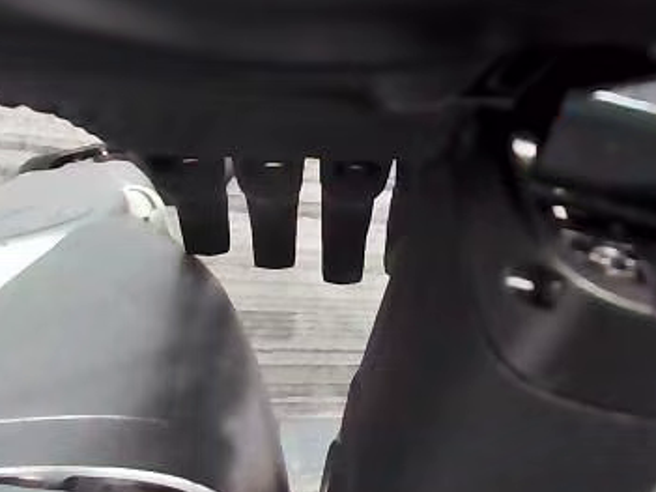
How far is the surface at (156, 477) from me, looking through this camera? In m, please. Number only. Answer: 0.073
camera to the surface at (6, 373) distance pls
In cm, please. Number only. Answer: 8.8
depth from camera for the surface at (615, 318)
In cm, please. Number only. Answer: 4.6
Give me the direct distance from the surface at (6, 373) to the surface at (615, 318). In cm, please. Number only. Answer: 8.7
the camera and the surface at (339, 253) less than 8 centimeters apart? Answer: No.
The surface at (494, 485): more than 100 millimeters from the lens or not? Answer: No.
